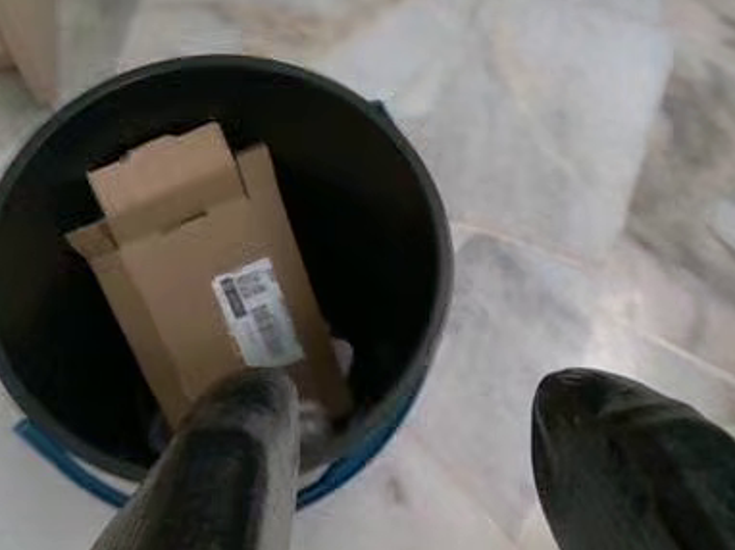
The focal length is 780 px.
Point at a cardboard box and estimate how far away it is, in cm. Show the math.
Pixel: (191, 250)
Endpoints: (119, 320), (300, 260)
Size in the image = √((300 - 119)² + (320 - 260)²) = 191 px
Real size ≈ 14.7 cm
Depth = focal length · real size / size in the image = 780 · 14.7 / 191 = 60.0 cm
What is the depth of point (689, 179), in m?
0.810
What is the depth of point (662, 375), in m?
0.745
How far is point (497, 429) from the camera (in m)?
0.722
